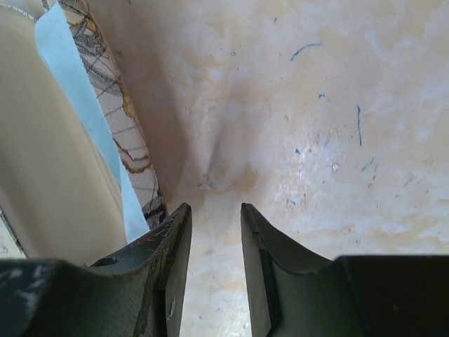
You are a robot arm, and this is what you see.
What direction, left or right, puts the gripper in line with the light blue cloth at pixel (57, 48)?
Left, judging by the image.
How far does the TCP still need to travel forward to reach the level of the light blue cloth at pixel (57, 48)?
Something like 0.068 m.
